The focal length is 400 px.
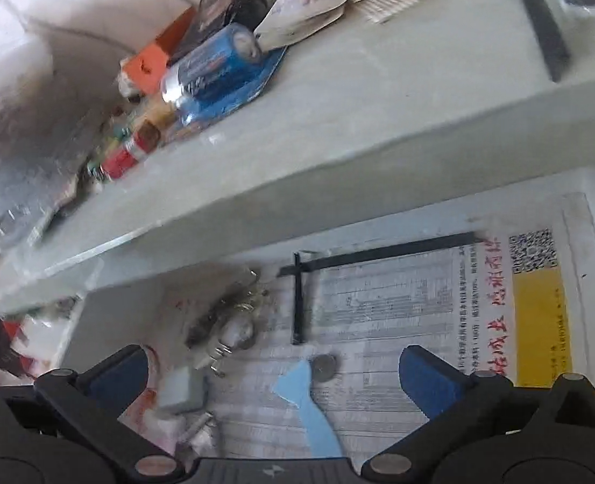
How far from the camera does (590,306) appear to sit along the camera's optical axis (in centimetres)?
17.3

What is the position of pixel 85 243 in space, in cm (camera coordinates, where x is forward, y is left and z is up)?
(26.1, 15.2, 0.0)

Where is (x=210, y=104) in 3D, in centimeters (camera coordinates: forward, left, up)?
(23.6, 5.3, 8.6)

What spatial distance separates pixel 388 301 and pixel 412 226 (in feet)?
0.193

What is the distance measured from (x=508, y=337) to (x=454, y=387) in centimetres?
13.0

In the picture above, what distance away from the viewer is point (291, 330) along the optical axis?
0.299m

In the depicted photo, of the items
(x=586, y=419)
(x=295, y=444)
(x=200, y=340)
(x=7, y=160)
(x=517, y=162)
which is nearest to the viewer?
(x=586, y=419)

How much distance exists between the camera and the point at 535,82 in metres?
0.096

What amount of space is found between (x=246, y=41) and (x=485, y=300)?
0.208 m

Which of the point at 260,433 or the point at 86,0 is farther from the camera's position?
the point at 86,0

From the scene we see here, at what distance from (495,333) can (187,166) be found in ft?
0.649

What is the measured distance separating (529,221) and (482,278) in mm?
50

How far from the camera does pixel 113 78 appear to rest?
0.574m

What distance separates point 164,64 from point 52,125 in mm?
252

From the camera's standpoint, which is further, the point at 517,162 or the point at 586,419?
the point at 517,162

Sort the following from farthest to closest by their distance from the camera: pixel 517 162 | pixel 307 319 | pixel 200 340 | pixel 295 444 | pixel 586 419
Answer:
pixel 200 340, pixel 307 319, pixel 295 444, pixel 517 162, pixel 586 419

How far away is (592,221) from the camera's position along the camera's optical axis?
0.639ft

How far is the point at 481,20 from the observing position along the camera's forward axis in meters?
0.131

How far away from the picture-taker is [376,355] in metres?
0.243

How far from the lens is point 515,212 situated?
234 mm

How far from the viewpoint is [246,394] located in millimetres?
288

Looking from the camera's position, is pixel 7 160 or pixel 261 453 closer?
pixel 261 453

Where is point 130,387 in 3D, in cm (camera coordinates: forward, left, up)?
(11.0, 5.1, -4.5)
